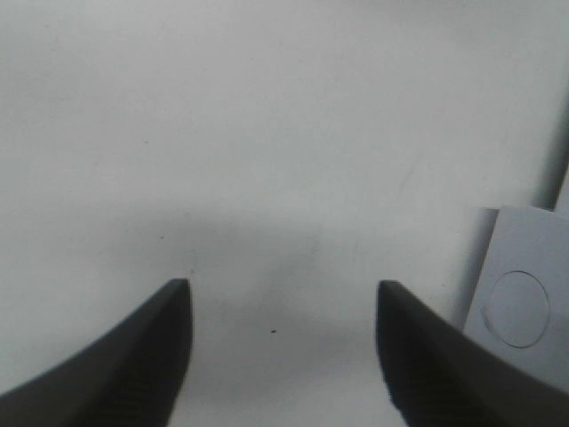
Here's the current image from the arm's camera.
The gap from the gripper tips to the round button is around 5.6 in.
